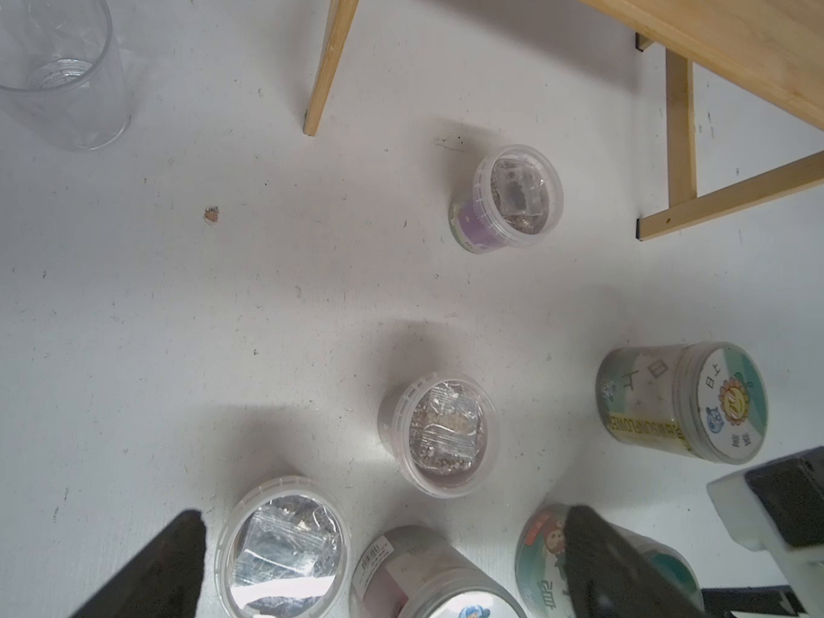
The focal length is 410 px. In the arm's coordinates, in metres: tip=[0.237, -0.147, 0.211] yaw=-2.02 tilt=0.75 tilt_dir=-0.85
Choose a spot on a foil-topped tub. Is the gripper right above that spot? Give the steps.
Foil-topped tub: at (283, 552)
Where the gripper would land: (263, 424)
Error right in the image ≈ 0.006 m
Error up in the image ≈ -0.055 m
Image right, in the arm's axes = (cos(yaw), sin(yaw)) = (cos(-2.02), sin(-2.02)) = (-0.434, -0.901)
Image up, in the arm's axes = (-sin(yaw), cos(yaw)) = (0.901, -0.434)
Move = error right × image right + error up × image up = 0.006 × (-0.434, -0.901) + (-0.055) × (0.901, -0.434) = (-0.052, 0.018) m
Target = tip + move = (0.237, -0.147) + (-0.052, 0.018) = (0.185, -0.129) m
Distance to move = √((-0.052)² + 0.018²) = 0.055 m
Lined up (within 0.02 m)? 0.055 ≥ 0.02, so no
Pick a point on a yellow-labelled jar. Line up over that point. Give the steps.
Yellow-labelled jar: at (682, 404)
Where the gripper would land: (263, 424)
Error right in the image ≈ 0.291 m
Error up in the image ≈ 0.011 m
Image right, in the arm's axes = (cos(yaw), sin(yaw)) = (cos(-2.02), sin(-2.02)) = (-0.434, -0.901)
Image up, in the arm's axes = (-sin(yaw), cos(yaw)) = (0.901, -0.434)
Move = error right × image right + error up × image up = 0.291 × (-0.434, -0.901) + 0.011 × (0.901, -0.434) = (-0.116, -0.267) m
Target = tip + move = (0.237, -0.147) + (-0.116, -0.267) = (0.121, -0.414) m
Distance to move = √((-0.116)² + (-0.267)²) = 0.291 m
Already lined up (within 0.02 m)? 0.291 ≥ 0.02, so no
